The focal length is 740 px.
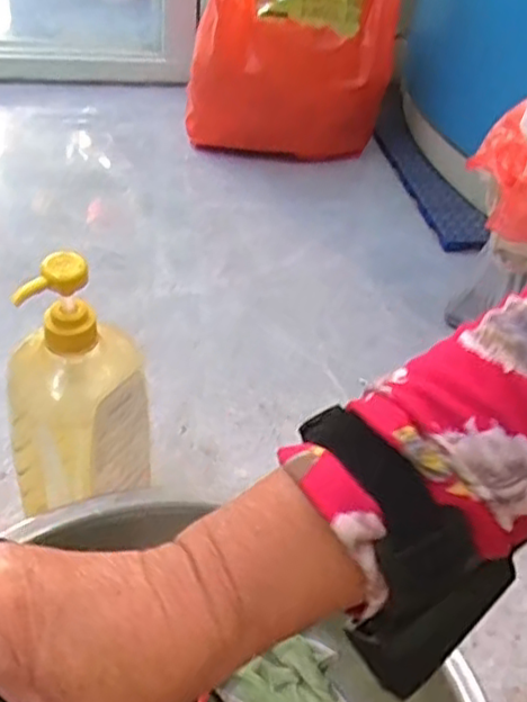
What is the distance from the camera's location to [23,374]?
1.667 ft

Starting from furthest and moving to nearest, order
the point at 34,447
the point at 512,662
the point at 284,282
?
the point at 284,282 → the point at 512,662 → the point at 34,447

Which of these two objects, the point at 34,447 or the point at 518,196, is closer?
the point at 34,447

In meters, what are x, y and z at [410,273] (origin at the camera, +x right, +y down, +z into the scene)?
(0.199, -0.105, 0.997)

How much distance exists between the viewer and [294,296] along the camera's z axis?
94.2 cm

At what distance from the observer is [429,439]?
261 mm

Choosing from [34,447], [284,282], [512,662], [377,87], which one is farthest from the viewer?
[377,87]

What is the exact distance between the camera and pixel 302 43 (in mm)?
1045

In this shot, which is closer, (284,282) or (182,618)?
(182,618)

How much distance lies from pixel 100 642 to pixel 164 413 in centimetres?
52.3

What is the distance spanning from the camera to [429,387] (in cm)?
26.8

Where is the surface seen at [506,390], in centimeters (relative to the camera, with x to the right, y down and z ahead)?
(8.5, 1.4, 25.9)

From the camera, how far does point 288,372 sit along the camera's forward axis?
840 millimetres

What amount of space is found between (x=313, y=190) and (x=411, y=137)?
12.28 inches

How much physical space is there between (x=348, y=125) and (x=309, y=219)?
0.231 m

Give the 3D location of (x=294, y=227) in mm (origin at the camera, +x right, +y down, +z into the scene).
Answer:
(43, -173, 1029)

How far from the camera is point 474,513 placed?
257mm

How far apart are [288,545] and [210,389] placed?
54.3 cm

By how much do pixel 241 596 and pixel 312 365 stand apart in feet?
2.025

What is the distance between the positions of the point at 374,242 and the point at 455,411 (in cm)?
78.0

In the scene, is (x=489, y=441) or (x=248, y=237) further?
(x=248, y=237)

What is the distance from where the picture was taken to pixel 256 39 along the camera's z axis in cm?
106.4

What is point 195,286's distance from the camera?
3.082ft
